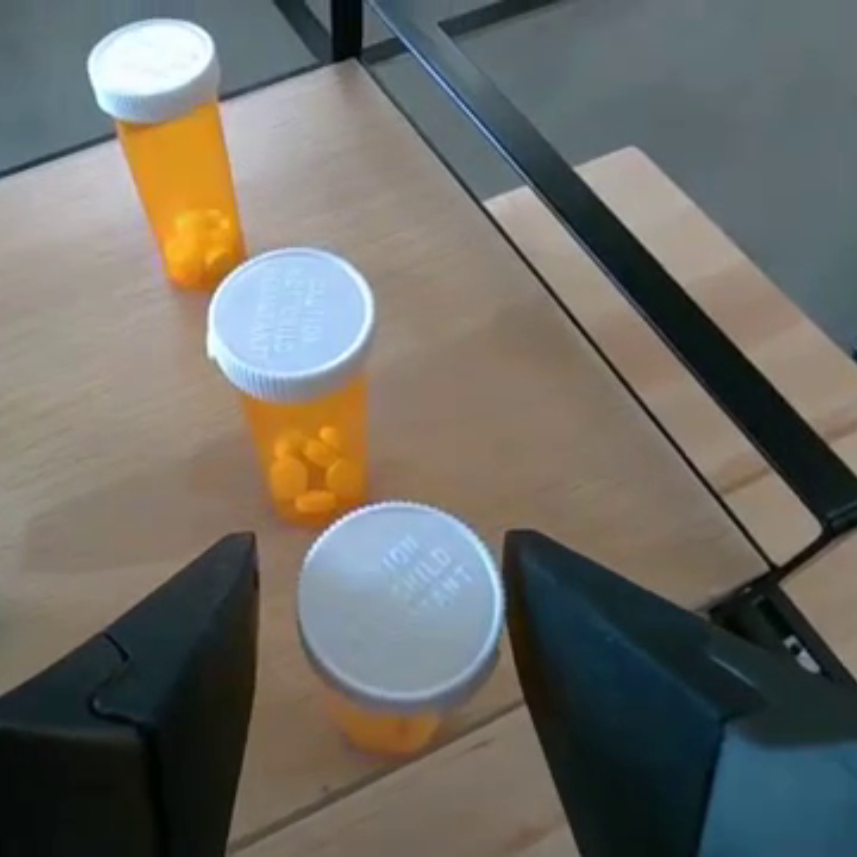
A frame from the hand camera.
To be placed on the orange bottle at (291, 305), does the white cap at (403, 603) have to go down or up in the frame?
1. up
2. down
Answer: 1.
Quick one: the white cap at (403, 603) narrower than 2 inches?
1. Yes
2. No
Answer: 1.
